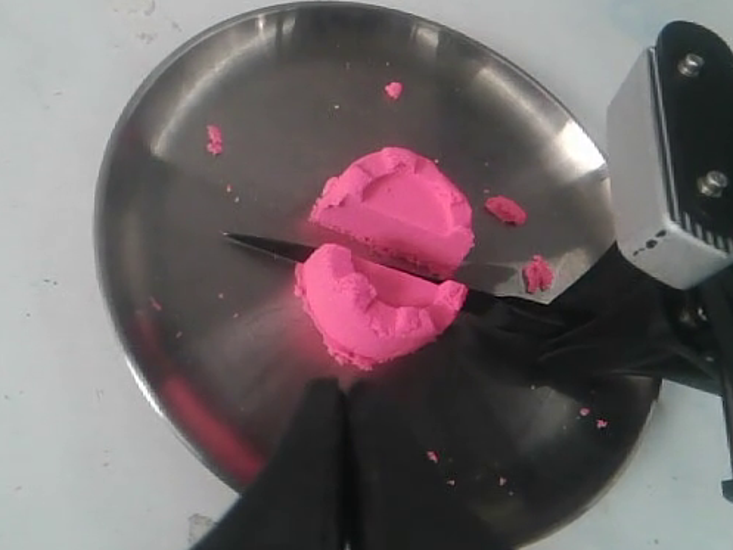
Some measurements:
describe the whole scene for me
A shiny grey plate sits on a white surface, with a bright pink crumbly lump on it split into two halves. A dark blade lies between the halves, coming from black and silver hardware on the right. Small pink crumbs are scattered around the plate, and a blurry dark shape pokes in at the bottom.
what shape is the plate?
It's round, with a slightly raised rim.
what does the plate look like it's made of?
It looks like shiny metal, probably stainless steel.
Determine the distance from the black knife at pixel <308, 251> to the surface at <720, 512>. Round it.
About 21 centimeters
Has the surface at <542, 261> got more than 20 centimeters of space between it and the camera? Write 1 for yes and 0 for no.
1
